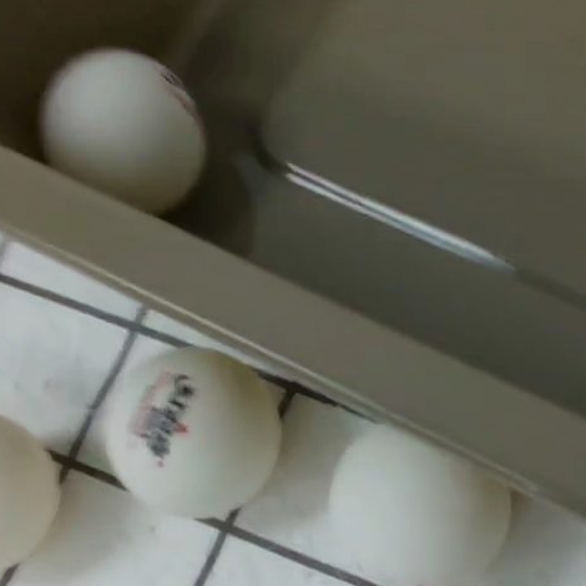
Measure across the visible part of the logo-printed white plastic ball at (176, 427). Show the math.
Real span ≈ 3.6 cm
Opposite edges: (112, 405), (275, 461)
Apparent span = sqrt((275 - 112)^2 + (461 - 405)^2) = 172 px
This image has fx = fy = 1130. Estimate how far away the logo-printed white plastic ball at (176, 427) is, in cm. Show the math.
Distance from the camera = focal length * real span / apparent span = 1130 * 3.6 / 172 = 23.7 cm
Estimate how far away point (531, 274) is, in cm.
25.1
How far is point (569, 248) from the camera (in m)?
0.25
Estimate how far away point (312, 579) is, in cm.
24.5
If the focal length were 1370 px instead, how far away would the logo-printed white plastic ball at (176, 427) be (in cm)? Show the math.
Distance from the camera = focal length * real span / apparent span = 1370 * 3.6 / 172 = 28.7 cm
